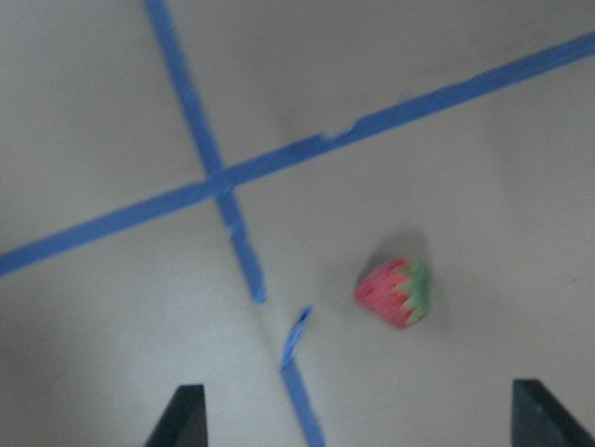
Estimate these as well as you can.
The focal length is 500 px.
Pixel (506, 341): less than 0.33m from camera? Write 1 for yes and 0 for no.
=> 1
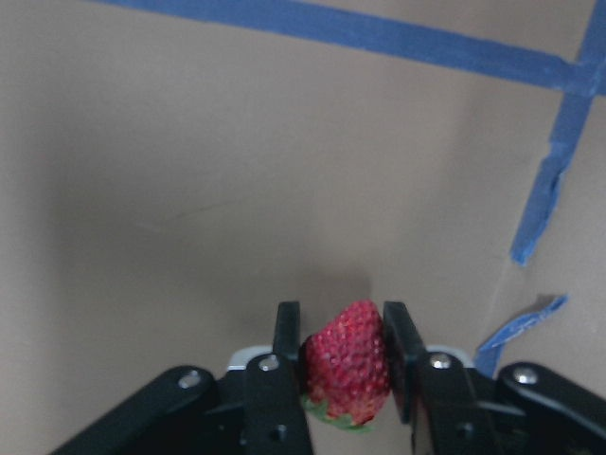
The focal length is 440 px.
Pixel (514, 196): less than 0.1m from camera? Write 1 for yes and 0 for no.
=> 0
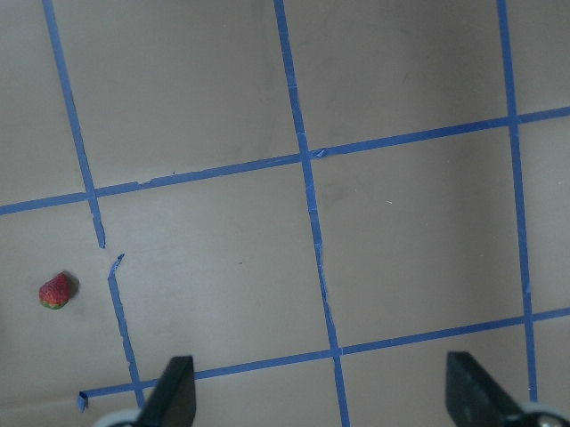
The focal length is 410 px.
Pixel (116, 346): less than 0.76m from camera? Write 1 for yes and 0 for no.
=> 1
